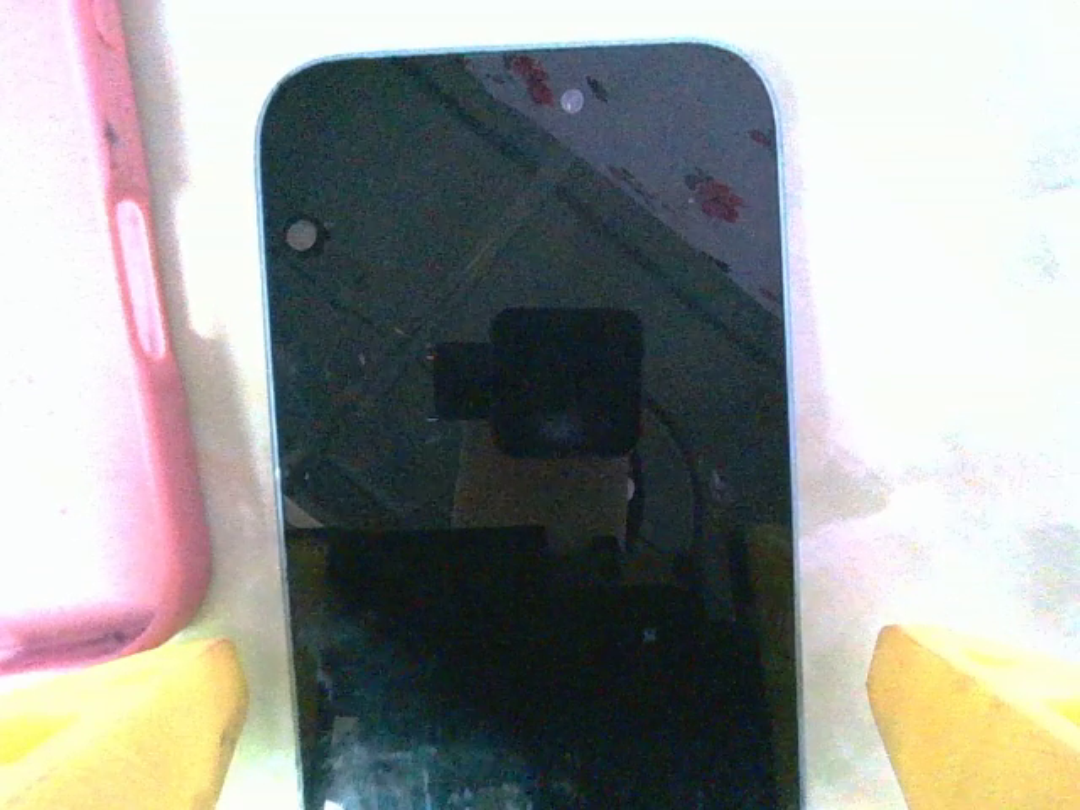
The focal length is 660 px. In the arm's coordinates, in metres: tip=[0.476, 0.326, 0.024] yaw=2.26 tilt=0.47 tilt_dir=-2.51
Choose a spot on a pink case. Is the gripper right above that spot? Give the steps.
Pink case: pixel (103, 544)
Where the gripper would land: (556, 653)
Error right in the image: about -0.066 m
Error up in the image: about 0.018 m
Image right, in the arm's axes = (cos(yaw), sin(yaw)) = (cos(2.26), sin(2.26)) = (-0.636, 0.772)
Image up, in the arm's axes = (-sin(yaw), cos(yaw)) = (-0.772, -0.636)
Move = error right * image right + error up * image up = -0.066 * (-0.636, 0.772) + 0.018 * (-0.772, -0.636) = (0.028, -0.062) m
Target = tip + move = (0.476, 0.326) + (0.028, -0.062) = (0.504, 0.264) m
Distance to move = sqrt(0.028^2 + (-0.062)^2) = 0.068 m
Lined up (within 0.02 m)? 0.068 >= 0.02, so no
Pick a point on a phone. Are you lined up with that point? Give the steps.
Phone: pixel (523, 260)
Where the gripper would land: (556, 653)
Error right in the image: about -0.003 m
Error up in the image: about 0.058 m
Image right, in the arm's axes = (cos(yaw), sin(yaw)) = (cos(2.26), sin(2.26)) = (-0.636, 0.772)
Image up, in the arm's axes = (-sin(yaw), cos(yaw)) = (-0.772, -0.636)
Move = error right * image right + error up * image up = -0.003 * (-0.636, 0.772) + 0.058 * (-0.772, -0.636) = (-0.043, -0.039) m
Target = tip + move = (0.476, 0.326) + (-0.043, -0.039) = (0.433, 0.287) m
Distance to move = sqrt((-0.043)^2 + (-0.039)^2) = 0.058 m
Lined up (within 0.02 m)? 0.058 >= 0.02, so no
